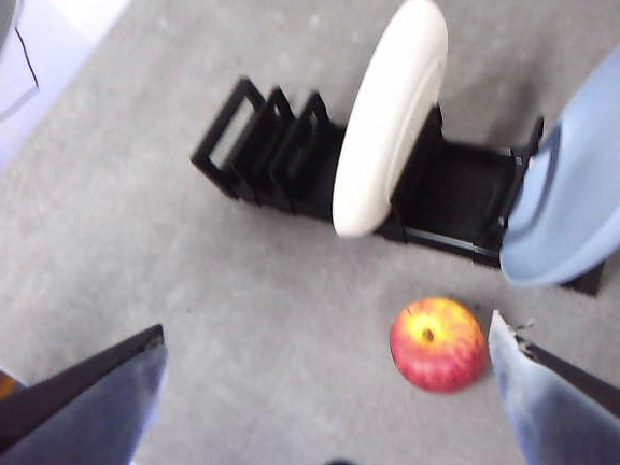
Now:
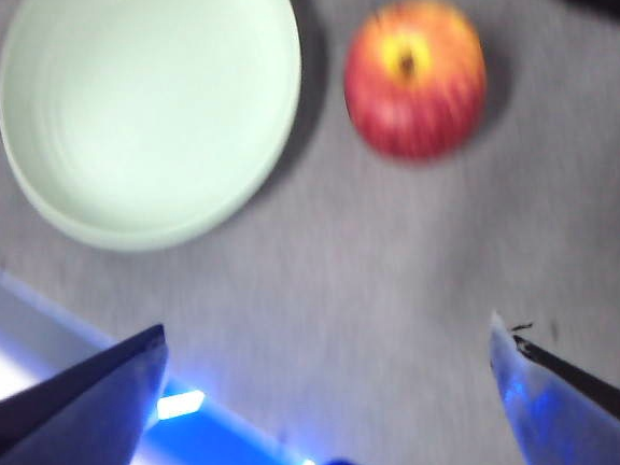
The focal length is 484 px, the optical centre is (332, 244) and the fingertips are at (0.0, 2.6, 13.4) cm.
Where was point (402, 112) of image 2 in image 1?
[426, 364]
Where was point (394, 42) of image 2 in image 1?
[419, 324]
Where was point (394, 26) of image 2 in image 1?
[418, 315]
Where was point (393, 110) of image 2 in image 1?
[420, 363]
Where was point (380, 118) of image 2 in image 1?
[413, 367]
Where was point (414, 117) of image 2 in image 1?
[434, 366]
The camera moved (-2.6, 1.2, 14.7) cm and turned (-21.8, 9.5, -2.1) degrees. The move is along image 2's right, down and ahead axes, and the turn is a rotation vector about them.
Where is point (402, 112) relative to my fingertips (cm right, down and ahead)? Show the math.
Match in image 1: (426, 364)
Lens distortion: small
With the camera's turn undone = (426, 364) rotated by (21.8, -9.5, 2.1) degrees = (342, 178)
Parallax in y = 178 − 112 = 66 px
Pixels from centre = 178 − 244 = -66 px
Depth = (focal length × move down − pixels from centre × move ahead) ÷ parallax = (484 × 1.2 − (-66) × 14.7) ÷ 66 = (580.8 − (-970.2)) ÷ 66 = 1551 ÷ 66 = 23.5 cm
Right of the camera = (x − centre x) × depth ÷ focal length = (402 − 332) × 23.5 ÷ 484 = 3.4 cm
Down from the camera = (y − centre y) × depth ÷ focal length = (112 − 244) × 23.5 ÷ 484 = -6.4 cm
Offset = (right, down, depth) − fingertips = (3.4, -6.4, 23.5) − (0.0, 2.6, 13.4) = (3.4, -9.0, 10.1) cm
Between the fingers? no
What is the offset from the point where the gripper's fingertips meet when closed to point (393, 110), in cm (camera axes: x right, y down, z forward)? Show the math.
Match in image 1: (420, 363)
Lens distortion: small
With the camera's turn undone = (420, 363) rotated by (21.8, -9.5, 2.1) degrees = (336, 177)
Parallax in y = 177 − 110 = 67 px
Pixels from centre = 177 − 244 = -67 px
Depth = (focal length × move down − pixels from centre × move ahead) ÷ parallax = (484 × 1.2 − (-67) × 14.7) ÷ 67 = (580.8 − (-984.9)) ÷ 67 = 1565.7 ÷ 67 = 23.4 cm
Right of the camera = (x − centre x) × depth ÷ focal length = (393 − 332) × 23.4 ÷ 484 = 2.9 cm
Down from the camera = (y − centre y) × depth ÷ focal length = (110 − 244) × 23.4 ÷ 484 = -6.5 cm
Offset = (right, down, depth) − fingertips = (2.9, -6.5, 23.4) − (0.0, 2.6, 13.4) = (2.9, -9.1, 10.0) cm
Between the fingers? no
